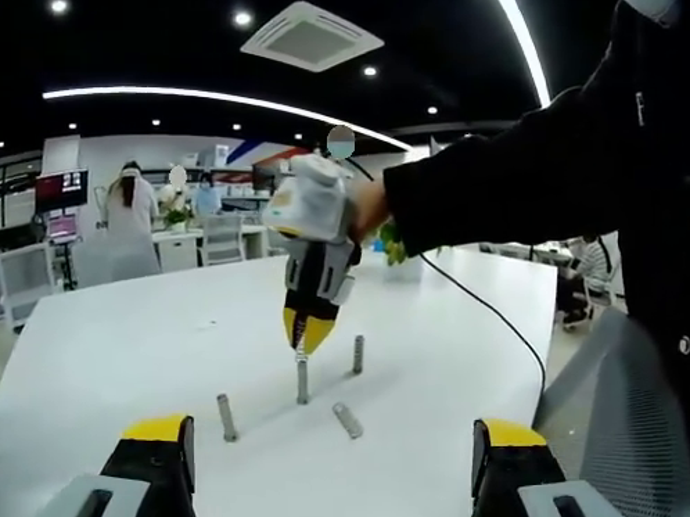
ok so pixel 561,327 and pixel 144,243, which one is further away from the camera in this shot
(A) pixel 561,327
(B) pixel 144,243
(A) pixel 561,327
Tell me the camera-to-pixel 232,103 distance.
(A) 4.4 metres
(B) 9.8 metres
(A) 4.4 metres
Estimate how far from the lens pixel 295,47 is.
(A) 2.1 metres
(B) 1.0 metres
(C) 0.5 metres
(A) 2.1 metres
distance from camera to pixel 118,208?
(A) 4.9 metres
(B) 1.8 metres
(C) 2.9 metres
(B) 1.8 metres
